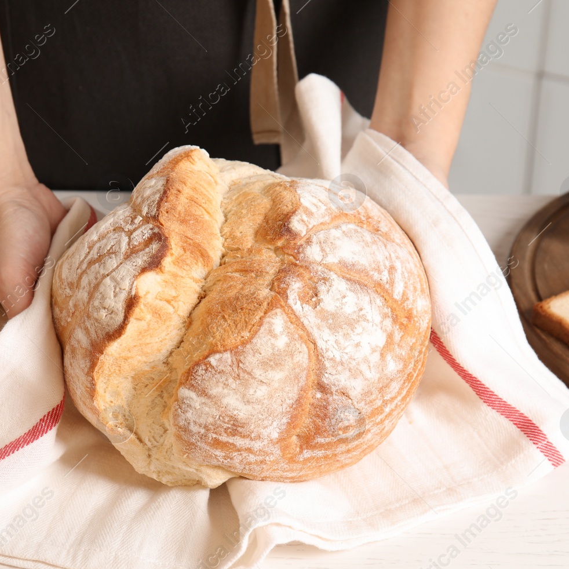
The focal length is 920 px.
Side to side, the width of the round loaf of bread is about 10 in.
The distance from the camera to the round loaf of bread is 23 in.
